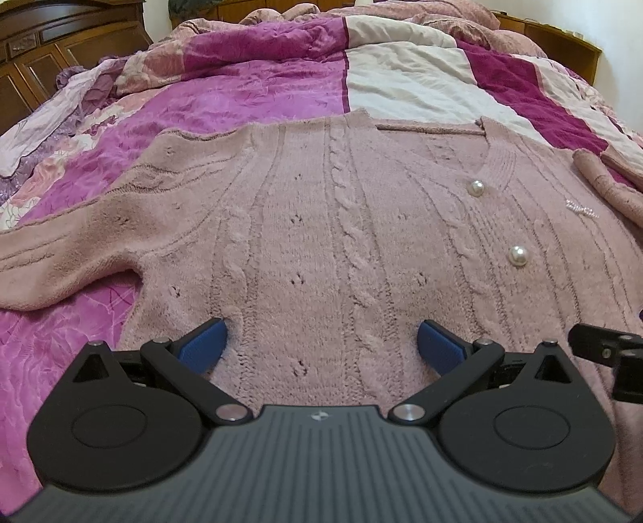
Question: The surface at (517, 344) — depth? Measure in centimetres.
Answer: 12.5 centimetres.

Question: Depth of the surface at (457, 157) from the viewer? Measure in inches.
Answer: 10.2 inches.

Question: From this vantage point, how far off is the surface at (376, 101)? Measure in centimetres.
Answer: 38.1 centimetres.

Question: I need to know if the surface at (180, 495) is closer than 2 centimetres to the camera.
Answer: No.

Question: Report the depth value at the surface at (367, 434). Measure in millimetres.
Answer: 53 millimetres.

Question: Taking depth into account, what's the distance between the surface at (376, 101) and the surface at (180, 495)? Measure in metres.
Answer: 0.441 metres.

